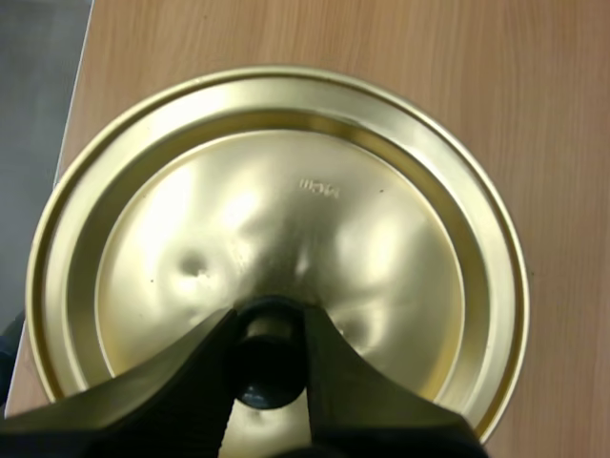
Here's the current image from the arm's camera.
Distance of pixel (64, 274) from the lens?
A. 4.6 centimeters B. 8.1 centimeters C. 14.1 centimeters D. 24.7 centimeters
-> C
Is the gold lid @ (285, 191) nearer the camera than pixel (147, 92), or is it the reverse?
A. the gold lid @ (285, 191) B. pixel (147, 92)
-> A
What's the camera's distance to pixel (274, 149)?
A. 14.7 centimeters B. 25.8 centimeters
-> A
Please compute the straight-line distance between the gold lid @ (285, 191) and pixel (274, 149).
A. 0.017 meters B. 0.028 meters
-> A
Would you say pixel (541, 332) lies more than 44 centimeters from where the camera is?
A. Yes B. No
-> B
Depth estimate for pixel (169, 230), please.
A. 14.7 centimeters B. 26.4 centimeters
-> A
